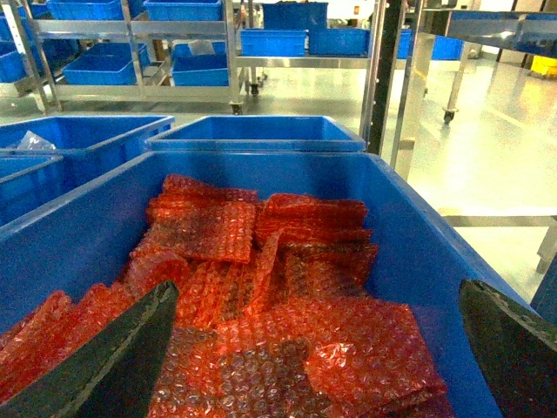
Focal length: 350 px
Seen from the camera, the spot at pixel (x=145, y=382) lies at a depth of 8.3 cm.
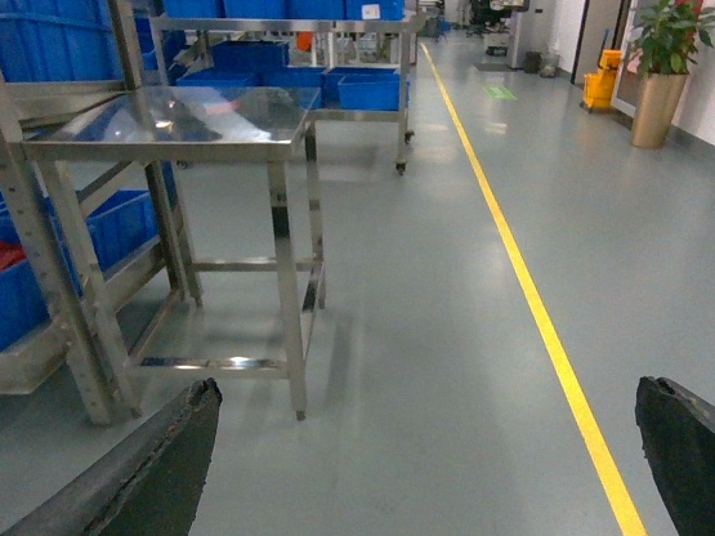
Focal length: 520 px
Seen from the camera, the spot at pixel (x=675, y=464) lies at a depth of 8.5 cm.
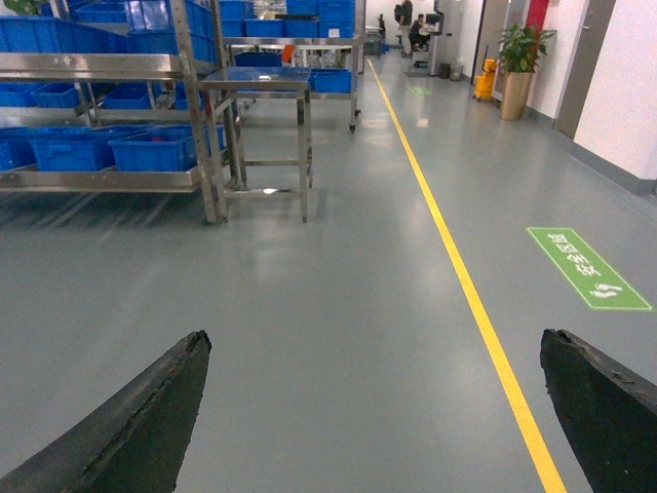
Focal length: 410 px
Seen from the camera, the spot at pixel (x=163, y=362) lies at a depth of 8.5 cm.
